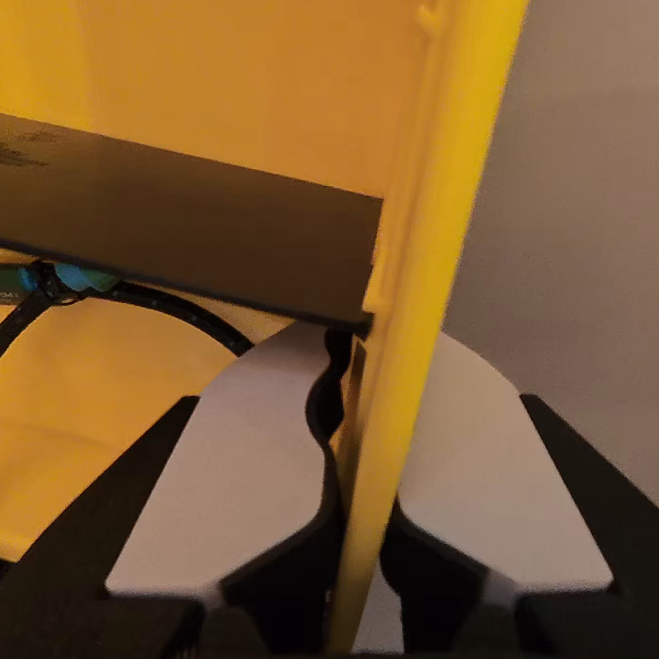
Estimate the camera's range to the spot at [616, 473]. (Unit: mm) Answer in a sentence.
From where the picture was taken, the spot at [616, 473] is about 76 mm away.
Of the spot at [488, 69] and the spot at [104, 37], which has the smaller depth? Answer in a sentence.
Depth-wise, of the spot at [488, 69] and the spot at [104, 37], the nearer is the spot at [488, 69].
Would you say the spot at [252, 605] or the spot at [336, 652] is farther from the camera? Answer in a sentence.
Seen from the camera, of the spot at [252, 605] and the spot at [336, 652] the further one is the spot at [336, 652].
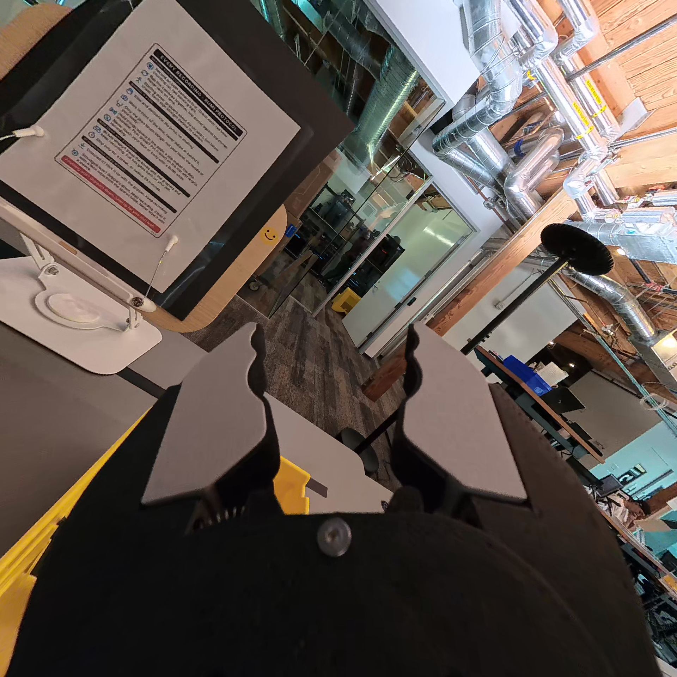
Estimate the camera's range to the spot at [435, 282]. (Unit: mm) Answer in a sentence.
From where the picture was taken, the spot at [435, 282] is about 4153 mm away.
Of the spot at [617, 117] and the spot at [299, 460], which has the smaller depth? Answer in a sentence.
Depth-wise, of the spot at [617, 117] and the spot at [299, 460], the nearer is the spot at [299, 460].
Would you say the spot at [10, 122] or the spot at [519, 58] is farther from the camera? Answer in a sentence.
Seen from the camera, of the spot at [10, 122] and the spot at [519, 58] the further one is the spot at [519, 58].
